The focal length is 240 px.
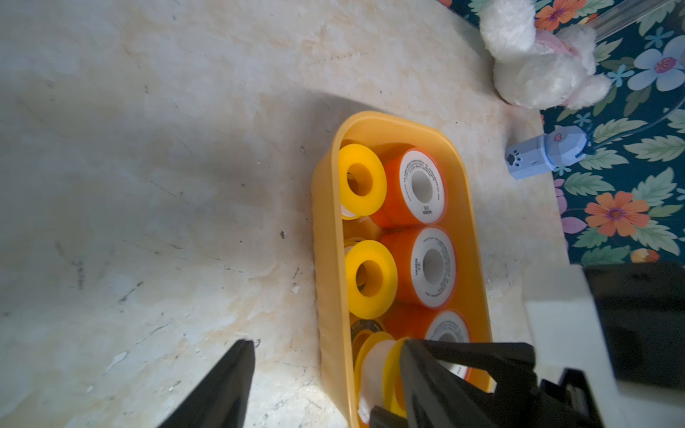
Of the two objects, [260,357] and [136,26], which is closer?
[260,357]

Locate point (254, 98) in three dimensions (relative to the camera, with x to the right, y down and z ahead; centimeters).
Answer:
(-7.2, -9.9, 21.9)

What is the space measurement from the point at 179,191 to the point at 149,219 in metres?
0.026

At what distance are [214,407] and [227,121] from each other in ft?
0.647

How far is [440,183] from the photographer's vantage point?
248 mm

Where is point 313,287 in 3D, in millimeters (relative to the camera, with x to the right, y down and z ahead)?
(-18, 62, 216)

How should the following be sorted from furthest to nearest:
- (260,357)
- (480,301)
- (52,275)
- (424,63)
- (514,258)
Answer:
(514,258), (424,63), (480,301), (52,275), (260,357)

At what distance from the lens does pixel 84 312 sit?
14.5 cm

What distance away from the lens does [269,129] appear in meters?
0.221

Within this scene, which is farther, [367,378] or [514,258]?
[514,258]

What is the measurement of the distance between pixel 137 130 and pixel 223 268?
0.112 metres

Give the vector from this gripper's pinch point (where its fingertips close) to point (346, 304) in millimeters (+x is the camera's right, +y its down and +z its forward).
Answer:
(9, 4, 59)

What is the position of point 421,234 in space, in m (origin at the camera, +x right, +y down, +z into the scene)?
(0.080, 0.017, 0.216)

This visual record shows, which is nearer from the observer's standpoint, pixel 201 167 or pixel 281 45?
pixel 201 167

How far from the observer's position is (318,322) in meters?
0.212

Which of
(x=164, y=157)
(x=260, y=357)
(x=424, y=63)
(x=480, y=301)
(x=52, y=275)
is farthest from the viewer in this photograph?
(x=424, y=63)

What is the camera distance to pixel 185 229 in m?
0.176

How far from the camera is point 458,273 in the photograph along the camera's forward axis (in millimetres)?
239

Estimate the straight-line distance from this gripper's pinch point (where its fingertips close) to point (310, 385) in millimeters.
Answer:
136

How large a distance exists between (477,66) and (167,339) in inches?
22.41

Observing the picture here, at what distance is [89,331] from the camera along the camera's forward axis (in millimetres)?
144

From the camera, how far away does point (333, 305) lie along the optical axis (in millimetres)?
169

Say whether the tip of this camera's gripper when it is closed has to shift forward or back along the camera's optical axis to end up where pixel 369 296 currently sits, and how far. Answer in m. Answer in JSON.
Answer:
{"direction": "forward", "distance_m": 0.096}

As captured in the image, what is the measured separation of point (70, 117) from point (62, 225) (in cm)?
6.7

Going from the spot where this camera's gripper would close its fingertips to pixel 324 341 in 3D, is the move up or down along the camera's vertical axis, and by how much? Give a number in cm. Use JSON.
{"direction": "down", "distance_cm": 4.5}

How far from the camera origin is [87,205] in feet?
0.502

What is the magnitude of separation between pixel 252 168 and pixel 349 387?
16.9cm
